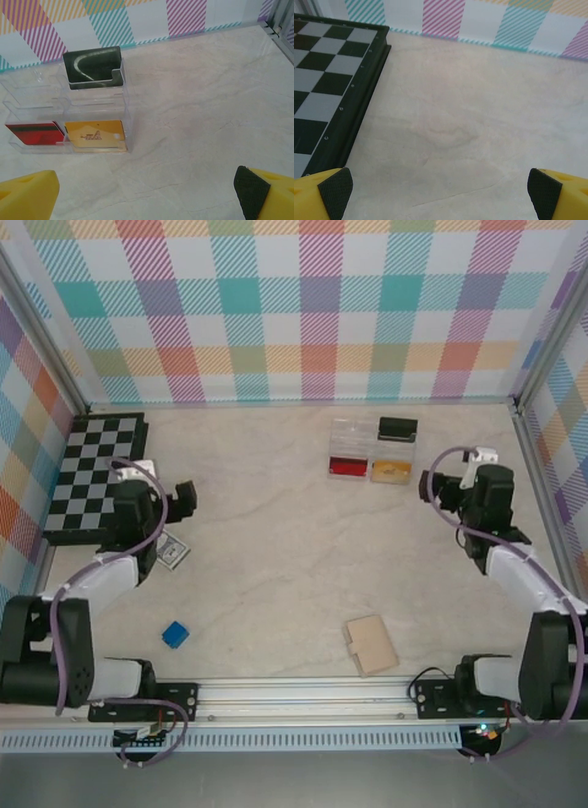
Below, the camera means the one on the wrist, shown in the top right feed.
Is the chessboard located at (321,78) within a radius of 20 inches around the gripper fingertips? True or false?
True
